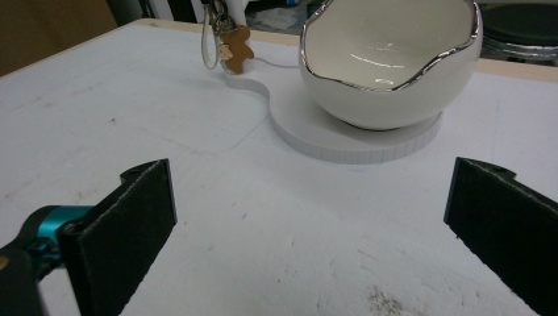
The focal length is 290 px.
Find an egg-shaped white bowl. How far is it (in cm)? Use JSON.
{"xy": [388, 62], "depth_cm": 27.0}
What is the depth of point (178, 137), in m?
0.29
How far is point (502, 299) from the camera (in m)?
0.15
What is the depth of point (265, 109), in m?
0.31
